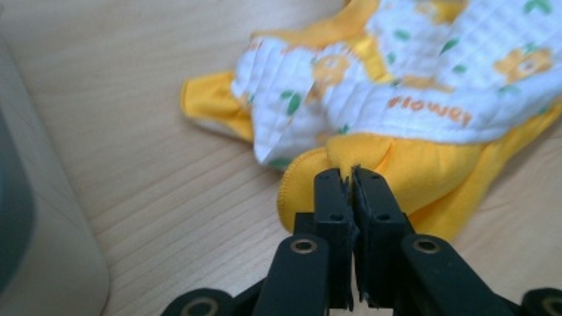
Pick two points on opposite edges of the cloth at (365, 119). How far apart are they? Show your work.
Physical size ~ 21.9 cm
Opposite edges: (193, 119), (555, 119)
Size in the image = 555 - 193 = 362 px
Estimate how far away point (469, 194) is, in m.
0.167
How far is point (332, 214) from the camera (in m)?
0.081
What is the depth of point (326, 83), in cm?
19.7
